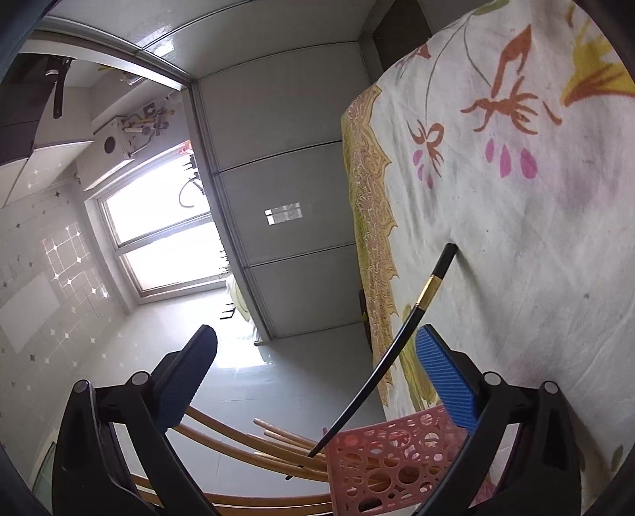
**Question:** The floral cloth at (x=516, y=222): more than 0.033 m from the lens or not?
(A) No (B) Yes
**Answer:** B

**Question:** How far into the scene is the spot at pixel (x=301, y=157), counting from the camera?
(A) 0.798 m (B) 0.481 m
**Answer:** A

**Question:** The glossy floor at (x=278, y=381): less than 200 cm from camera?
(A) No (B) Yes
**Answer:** B

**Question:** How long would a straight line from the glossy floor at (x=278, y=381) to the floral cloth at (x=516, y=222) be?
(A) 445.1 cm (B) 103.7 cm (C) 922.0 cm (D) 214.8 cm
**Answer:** B

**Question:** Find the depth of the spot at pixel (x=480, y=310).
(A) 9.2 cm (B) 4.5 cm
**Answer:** A

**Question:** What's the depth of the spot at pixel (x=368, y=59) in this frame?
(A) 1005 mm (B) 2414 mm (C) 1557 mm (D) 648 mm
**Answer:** D

